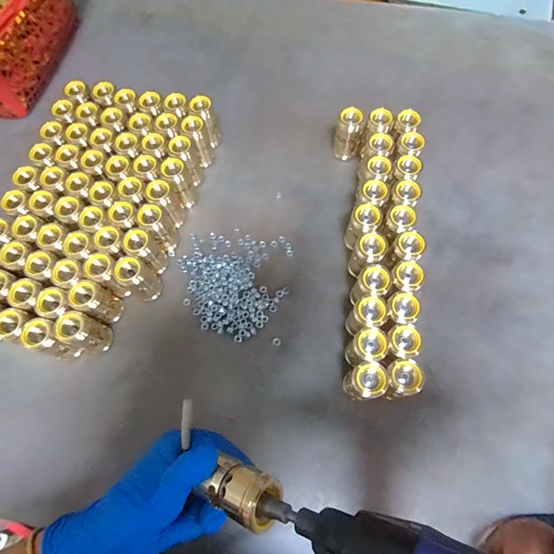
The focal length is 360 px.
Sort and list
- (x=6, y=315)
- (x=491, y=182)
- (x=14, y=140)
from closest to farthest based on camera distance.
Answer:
(x=6, y=315) < (x=491, y=182) < (x=14, y=140)

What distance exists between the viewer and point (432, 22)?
53.1 cm

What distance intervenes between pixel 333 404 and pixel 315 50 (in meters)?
0.494

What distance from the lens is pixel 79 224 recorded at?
1.269 feet

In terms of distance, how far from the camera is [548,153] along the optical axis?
1.509ft

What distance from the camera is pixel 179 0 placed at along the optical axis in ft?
1.866

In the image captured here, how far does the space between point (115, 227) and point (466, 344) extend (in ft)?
1.294

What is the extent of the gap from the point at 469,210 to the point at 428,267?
0.306 ft

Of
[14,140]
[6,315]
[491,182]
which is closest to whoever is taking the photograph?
[6,315]

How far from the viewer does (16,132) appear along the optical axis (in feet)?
1.665

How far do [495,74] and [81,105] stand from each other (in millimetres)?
555

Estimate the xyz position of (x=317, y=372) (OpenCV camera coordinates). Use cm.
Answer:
(4.3, 10.1, 38.5)

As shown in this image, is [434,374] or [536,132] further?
[536,132]

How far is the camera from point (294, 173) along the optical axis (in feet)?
1.551

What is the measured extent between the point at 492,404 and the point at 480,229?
0.658 feet

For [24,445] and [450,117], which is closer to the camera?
[24,445]

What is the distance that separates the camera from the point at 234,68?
539mm

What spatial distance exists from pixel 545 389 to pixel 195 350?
362 millimetres

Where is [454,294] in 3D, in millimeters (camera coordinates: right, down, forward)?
(201, 20, 410)

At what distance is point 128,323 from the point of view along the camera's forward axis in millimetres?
412

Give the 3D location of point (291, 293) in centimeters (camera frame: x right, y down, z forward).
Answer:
(1.7, 1.9, 41.2)

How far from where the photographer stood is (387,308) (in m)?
0.349

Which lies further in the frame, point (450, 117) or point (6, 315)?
point (450, 117)
